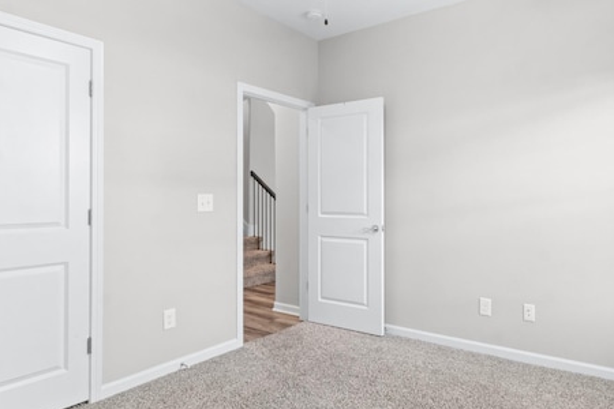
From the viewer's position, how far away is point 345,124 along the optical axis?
12.5 ft

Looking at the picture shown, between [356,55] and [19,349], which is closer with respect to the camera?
[19,349]

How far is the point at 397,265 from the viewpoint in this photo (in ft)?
11.9

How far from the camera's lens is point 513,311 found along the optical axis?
3.00 m

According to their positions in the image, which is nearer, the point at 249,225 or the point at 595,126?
the point at 595,126

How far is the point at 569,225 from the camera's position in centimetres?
274

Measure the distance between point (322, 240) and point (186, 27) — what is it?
6.71 feet

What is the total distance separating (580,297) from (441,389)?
1.13 metres

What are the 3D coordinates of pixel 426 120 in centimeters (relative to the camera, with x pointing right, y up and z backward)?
(98, 68, -343)

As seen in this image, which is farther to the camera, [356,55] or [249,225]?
[249,225]

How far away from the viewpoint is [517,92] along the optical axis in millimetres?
2951

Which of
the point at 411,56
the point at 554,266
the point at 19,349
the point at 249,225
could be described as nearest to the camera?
the point at 19,349

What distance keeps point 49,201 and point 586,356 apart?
3384 millimetres

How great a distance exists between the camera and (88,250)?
2608 mm

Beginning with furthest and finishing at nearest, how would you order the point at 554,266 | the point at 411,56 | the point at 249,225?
the point at 249,225 > the point at 411,56 > the point at 554,266

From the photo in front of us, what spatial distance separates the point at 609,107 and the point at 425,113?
131 cm

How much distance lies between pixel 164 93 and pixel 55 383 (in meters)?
1.81

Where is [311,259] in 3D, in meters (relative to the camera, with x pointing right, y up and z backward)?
(0.06, -0.52, -4.08)

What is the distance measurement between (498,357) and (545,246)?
90 centimetres

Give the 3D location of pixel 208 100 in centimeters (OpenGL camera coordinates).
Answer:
(-70, 75, -322)

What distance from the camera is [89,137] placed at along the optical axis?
260 cm

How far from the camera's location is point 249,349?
134 inches

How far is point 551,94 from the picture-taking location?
9.17 ft
